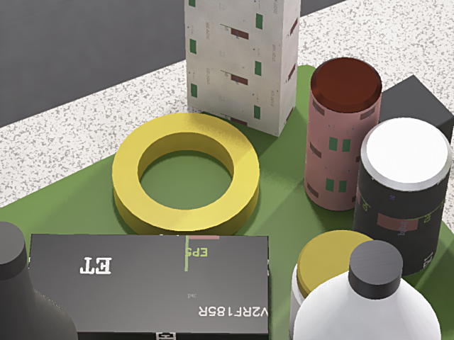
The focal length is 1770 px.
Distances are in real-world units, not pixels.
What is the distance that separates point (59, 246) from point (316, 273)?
0.210 metres

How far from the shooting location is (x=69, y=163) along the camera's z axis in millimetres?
1423

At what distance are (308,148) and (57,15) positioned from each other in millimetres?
579

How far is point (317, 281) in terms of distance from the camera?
123.7 cm

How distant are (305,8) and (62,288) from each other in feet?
2.678

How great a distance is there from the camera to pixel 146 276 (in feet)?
4.315

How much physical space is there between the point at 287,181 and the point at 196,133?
0.269 feet

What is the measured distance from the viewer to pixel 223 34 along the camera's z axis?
1365 millimetres

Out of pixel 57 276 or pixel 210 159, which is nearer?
pixel 57 276

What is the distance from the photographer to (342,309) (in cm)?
101.8

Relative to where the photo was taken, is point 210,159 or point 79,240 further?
point 210,159

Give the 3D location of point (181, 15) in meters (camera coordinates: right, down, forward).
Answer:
(-0.050, -0.171, 1.954)

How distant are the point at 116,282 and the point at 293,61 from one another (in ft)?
0.761

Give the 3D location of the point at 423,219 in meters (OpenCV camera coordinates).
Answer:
(0.144, 0.037, 1.298)

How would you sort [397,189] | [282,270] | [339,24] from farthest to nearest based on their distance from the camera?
[339,24], [282,270], [397,189]

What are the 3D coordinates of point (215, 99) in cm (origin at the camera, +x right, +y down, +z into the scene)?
(-0.9, -5.7, 143.5)

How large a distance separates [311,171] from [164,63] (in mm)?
662

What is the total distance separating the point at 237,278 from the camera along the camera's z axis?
1.314 m

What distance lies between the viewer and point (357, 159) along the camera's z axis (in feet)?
4.395

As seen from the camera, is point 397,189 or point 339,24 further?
point 339,24

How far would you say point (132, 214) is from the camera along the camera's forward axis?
1.367m

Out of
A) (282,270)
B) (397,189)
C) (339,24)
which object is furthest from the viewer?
(339,24)

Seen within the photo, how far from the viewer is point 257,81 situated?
1.393 m
